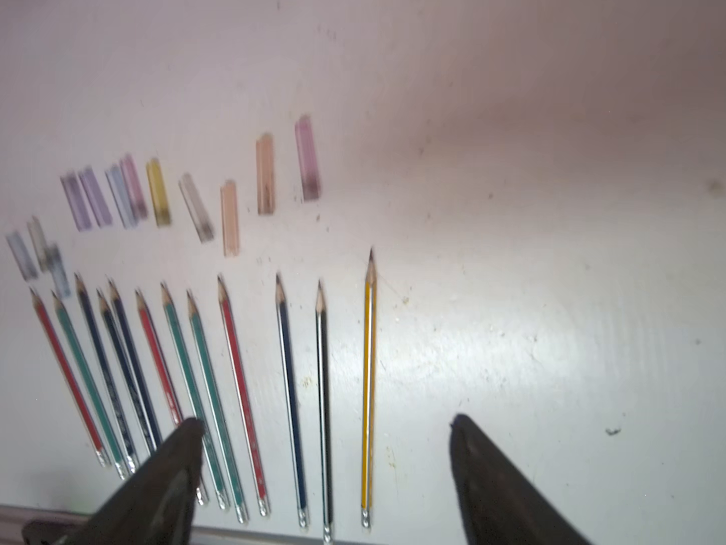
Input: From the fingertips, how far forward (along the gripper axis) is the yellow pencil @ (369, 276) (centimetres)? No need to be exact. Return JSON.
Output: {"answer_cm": 13}
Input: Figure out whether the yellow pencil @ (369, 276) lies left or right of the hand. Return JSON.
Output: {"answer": "right"}
